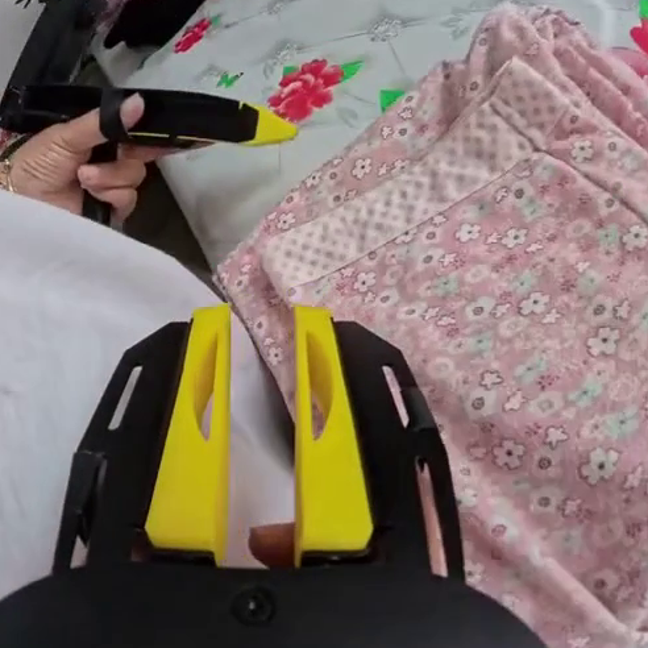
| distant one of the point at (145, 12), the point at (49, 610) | the point at (145, 12) |
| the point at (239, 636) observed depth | 4 centimeters |
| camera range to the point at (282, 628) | 4 centimeters |
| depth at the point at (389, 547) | 6 centimeters |
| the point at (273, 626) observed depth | 4 centimeters |
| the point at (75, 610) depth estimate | 4 centimeters |
